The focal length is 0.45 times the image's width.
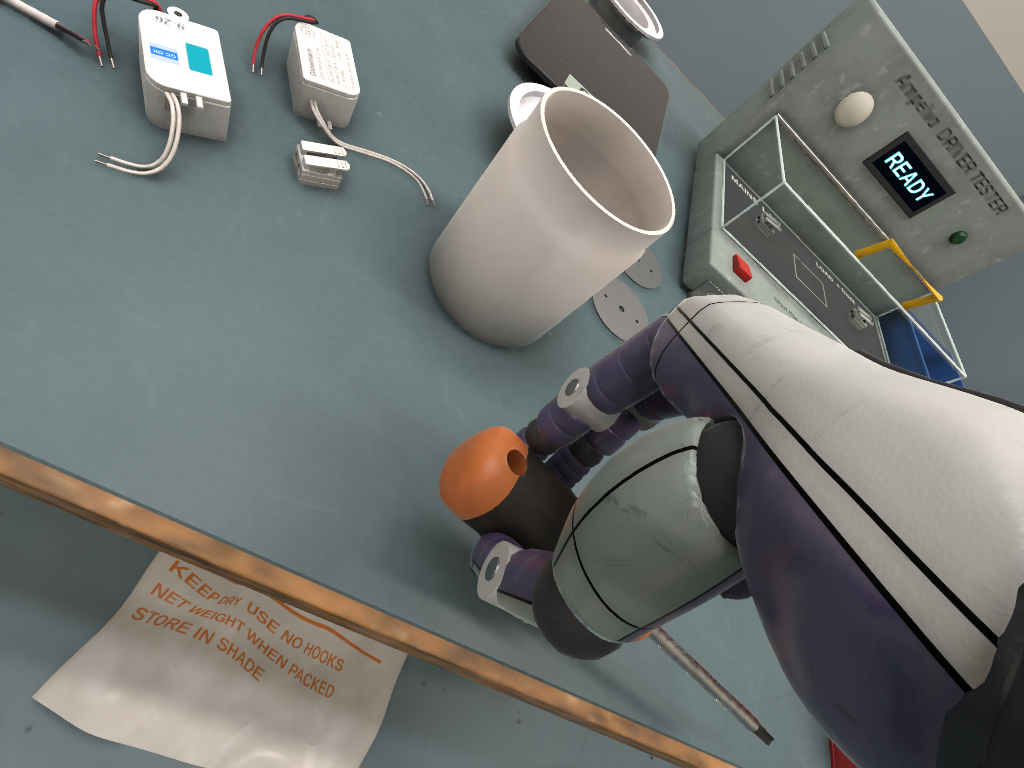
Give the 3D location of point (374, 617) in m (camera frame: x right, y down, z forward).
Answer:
(-0.054, 0.092, 0.188)

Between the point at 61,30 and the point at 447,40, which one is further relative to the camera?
the point at 447,40

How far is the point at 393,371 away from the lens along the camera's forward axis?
0.236m

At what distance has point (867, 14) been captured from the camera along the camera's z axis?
427 mm

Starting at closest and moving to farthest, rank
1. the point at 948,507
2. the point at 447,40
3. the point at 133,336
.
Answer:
1. the point at 948,507
2. the point at 133,336
3. the point at 447,40

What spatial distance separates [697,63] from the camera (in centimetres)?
180.3

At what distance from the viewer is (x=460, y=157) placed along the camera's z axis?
1.094ft

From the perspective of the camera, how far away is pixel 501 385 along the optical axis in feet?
0.889

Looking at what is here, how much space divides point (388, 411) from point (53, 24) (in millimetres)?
218

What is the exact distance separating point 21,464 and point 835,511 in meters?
0.214

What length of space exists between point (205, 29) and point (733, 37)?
2.062 meters

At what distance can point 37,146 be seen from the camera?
188 millimetres

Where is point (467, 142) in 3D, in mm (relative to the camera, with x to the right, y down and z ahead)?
(-32, -174, 345)

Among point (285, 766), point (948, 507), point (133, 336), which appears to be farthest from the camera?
point (285, 766)

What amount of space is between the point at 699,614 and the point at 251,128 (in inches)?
14.43

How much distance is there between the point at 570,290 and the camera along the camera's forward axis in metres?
0.235

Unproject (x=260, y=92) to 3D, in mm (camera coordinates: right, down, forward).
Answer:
(-136, -158, 259)

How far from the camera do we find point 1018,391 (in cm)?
147.7

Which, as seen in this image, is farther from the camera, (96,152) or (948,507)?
(96,152)

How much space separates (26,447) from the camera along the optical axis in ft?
0.497

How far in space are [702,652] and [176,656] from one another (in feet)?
2.606

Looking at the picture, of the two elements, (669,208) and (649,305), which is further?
(649,305)

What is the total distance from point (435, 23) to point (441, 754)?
3.495ft
